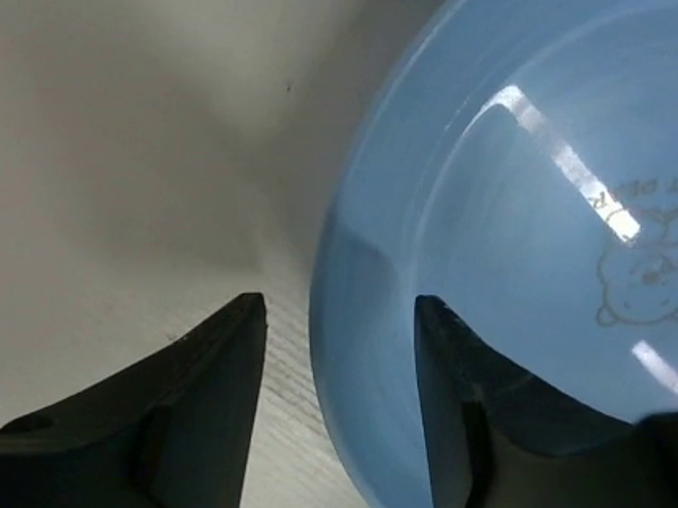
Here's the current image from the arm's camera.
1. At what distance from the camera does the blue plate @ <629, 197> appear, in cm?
I'd estimate 16.2 centimetres.
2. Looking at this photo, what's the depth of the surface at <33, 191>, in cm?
It's about 14.9 centimetres away.
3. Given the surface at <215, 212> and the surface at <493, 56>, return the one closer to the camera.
The surface at <493, 56> is nearer.
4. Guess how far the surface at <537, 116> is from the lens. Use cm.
Around 15.0 centimetres.
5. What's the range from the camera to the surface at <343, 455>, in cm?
15.6 centimetres, roughly.
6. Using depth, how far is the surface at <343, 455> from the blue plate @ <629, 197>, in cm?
~9.8 centimetres
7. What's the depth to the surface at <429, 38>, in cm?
11.8 centimetres.
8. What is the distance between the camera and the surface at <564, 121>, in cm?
The surface at <564, 121> sits about 15.1 centimetres away.
